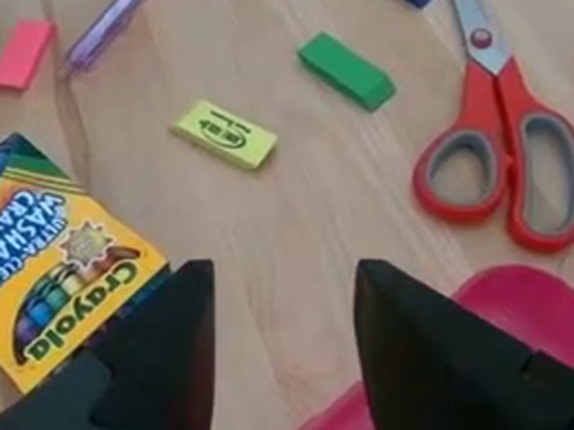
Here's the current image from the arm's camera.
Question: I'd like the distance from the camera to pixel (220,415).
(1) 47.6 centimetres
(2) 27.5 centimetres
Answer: (2)

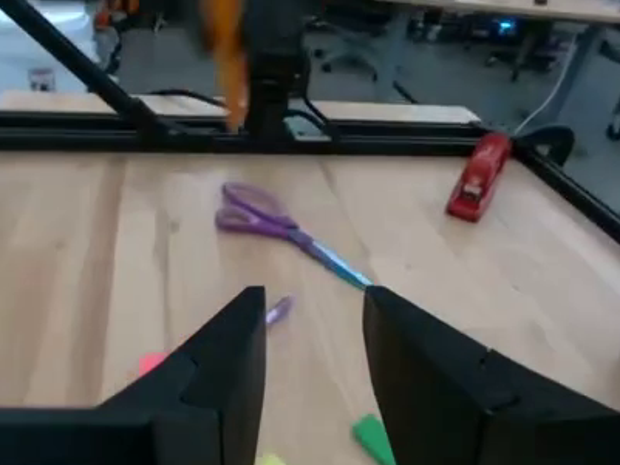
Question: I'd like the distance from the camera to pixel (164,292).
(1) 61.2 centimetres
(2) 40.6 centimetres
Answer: (2)

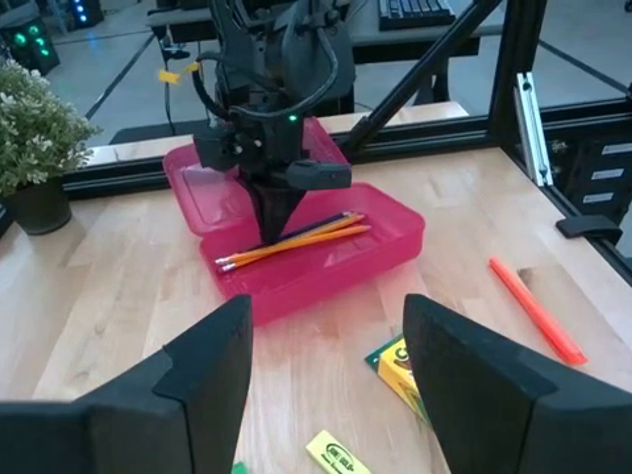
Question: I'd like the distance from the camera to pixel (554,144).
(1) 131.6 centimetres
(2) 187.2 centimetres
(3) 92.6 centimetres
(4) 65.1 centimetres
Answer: (4)

